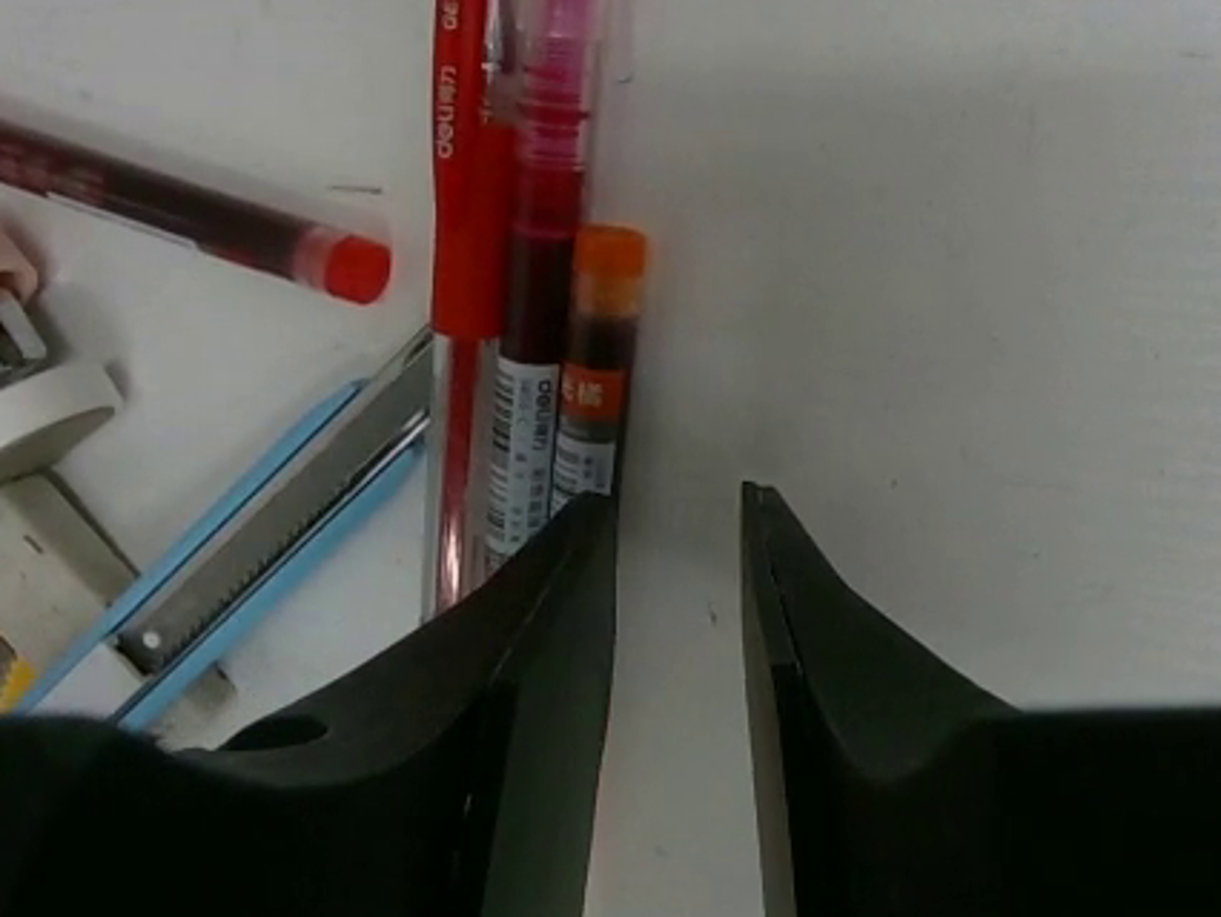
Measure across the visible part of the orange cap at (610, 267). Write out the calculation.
Actual span ≈ 1.2 cm
Edge pixels: (610, 224), (610, 313)
Span in the image = 313 − 224 = 89 px
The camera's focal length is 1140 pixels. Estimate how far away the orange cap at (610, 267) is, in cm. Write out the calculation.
Depth = focal length × actual span / span in the image = 1140 × 1.2 / 89 = 15.4 cm
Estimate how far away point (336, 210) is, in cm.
16.9
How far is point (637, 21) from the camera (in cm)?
14.6
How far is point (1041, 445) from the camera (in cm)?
14.2
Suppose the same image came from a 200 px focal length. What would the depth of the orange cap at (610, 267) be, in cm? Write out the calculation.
Depth = focal length × actual span / span in the image = 200 × 1.2 / 89 = 2.7 cm
